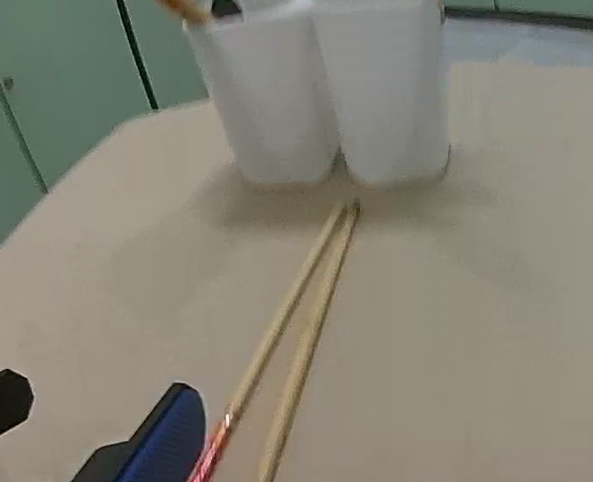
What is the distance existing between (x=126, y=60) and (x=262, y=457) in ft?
5.018

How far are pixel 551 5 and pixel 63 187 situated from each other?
2.046 metres

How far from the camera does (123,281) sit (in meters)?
0.328

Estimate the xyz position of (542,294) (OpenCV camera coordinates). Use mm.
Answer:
(110, 25, 227)

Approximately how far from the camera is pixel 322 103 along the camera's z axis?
1.043 ft

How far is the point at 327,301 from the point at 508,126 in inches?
7.35

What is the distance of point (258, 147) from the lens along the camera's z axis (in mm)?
336

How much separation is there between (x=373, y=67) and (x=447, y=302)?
0.129m

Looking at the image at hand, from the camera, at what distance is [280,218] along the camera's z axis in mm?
332

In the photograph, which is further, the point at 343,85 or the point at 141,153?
the point at 141,153

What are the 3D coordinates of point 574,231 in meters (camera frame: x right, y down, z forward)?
(0.141, -0.005, 0.252)

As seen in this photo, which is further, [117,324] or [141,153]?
[141,153]

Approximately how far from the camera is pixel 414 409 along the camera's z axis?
20.2 cm

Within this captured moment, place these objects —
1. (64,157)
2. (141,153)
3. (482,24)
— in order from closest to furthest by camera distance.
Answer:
1. (141,153)
2. (64,157)
3. (482,24)

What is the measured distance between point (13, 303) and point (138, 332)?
0.433 feet

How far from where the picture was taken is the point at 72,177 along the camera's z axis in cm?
48.9

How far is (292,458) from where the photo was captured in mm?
201

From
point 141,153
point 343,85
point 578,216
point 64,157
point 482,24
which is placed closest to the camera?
point 578,216

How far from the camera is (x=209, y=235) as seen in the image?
34.1cm

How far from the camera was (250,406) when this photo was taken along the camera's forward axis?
0.746 feet

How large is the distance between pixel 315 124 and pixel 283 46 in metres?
0.058

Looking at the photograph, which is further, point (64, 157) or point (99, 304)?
point (64, 157)

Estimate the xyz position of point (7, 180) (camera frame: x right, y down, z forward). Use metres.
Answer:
(-0.818, -0.156, 1.358)
